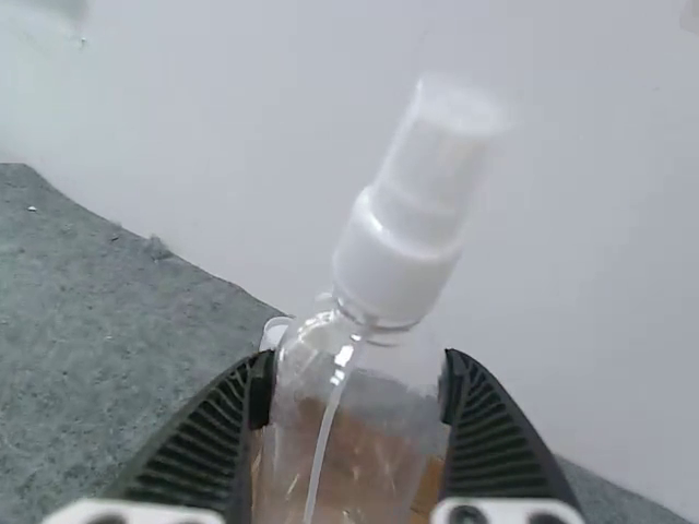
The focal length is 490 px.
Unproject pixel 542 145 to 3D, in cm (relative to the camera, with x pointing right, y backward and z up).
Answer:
(14.1, -38.2, 9.1)

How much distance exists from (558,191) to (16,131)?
24.74 inches

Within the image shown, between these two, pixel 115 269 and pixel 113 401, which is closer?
pixel 113 401

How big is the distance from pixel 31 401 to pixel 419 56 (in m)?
0.38

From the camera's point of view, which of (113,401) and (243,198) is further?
(243,198)

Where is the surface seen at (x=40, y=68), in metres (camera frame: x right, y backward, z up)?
(-0.365, -0.563, 0.223)

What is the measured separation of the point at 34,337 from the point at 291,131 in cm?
27.0

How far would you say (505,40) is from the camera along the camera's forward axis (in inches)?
14.61

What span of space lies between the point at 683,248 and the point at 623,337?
8.3 cm

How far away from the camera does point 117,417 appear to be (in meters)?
0.34

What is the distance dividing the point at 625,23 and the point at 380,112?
188 mm

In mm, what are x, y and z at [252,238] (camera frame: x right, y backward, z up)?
(-108, -499, 25)

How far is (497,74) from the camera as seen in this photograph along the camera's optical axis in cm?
37.9

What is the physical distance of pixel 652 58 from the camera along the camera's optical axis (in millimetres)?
345

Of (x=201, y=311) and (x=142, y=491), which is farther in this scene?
(x=201, y=311)

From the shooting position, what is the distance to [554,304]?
1.352ft

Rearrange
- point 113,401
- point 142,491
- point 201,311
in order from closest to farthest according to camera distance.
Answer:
point 142,491, point 113,401, point 201,311

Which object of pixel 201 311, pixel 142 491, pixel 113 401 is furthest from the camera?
pixel 201 311

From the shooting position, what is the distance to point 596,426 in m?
0.43

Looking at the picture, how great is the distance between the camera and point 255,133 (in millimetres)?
468

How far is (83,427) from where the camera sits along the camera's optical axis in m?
0.32

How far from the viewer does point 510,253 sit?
0.41m

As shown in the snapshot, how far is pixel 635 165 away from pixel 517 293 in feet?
0.43
